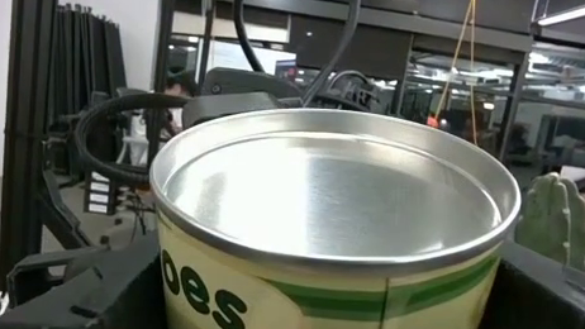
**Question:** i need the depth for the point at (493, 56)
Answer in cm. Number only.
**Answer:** 422.8

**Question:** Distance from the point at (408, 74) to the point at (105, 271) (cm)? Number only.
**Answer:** 436.7

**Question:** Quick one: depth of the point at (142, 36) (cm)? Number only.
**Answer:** 313.2

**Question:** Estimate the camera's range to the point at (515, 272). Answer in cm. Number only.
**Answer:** 7.7

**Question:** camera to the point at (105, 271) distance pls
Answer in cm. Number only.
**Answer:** 7.4

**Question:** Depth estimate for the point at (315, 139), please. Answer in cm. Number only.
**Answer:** 10.5

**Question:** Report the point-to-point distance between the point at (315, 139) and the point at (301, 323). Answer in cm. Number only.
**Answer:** 5.4

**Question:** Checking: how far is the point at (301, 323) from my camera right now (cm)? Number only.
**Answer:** 6.0

